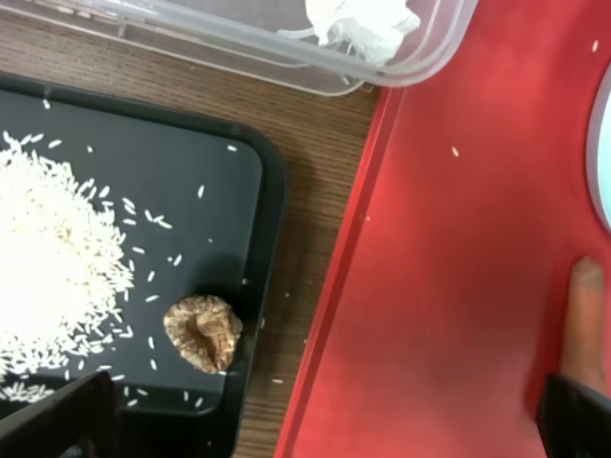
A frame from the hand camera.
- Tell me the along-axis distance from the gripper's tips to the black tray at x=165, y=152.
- Around 14.1cm
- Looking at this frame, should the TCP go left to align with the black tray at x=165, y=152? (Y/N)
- Y
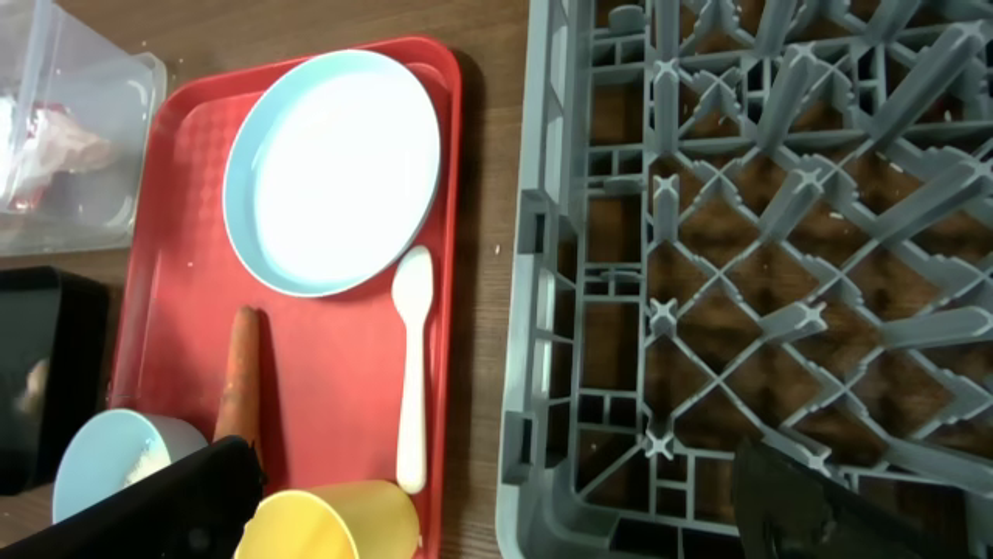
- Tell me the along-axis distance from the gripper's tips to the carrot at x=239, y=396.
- Around 21.1cm
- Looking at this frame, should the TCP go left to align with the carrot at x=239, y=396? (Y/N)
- Y
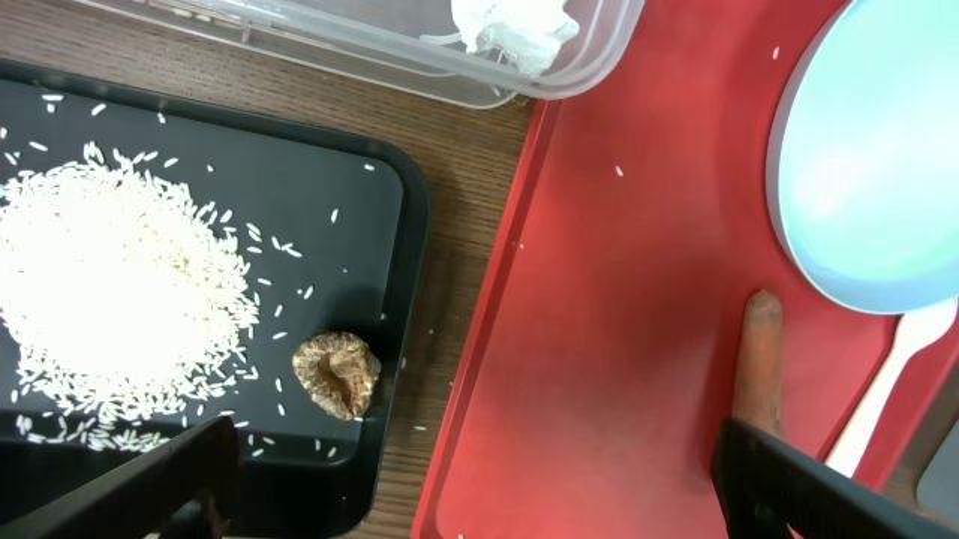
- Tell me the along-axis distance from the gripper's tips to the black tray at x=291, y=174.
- Around 14.1cm
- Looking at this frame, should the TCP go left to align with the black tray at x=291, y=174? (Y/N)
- Y
